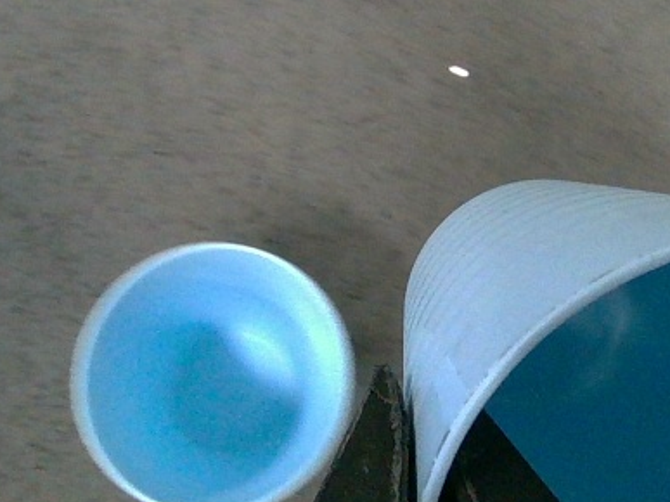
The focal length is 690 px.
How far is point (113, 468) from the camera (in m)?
0.18
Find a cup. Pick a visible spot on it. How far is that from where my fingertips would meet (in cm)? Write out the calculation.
Where the fingertips would meet: pixel (409, 383), depth ≈ 10.0 cm
Cup: pixel (213, 374), depth ≈ 26.8 cm
Ahead = object depth − fingertip depth = 26.8 − 10.0 = 16.8 cm
Right of the fingertips ≈ -6.3 cm
Down from the fingertips ≈ 3.4 cm
Total distance = √(ahead² + right² + down²) = √(16.8² + (-6.3)² + 3.4²) = 18.3 cm
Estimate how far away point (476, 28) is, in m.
0.34
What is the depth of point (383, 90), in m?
0.32
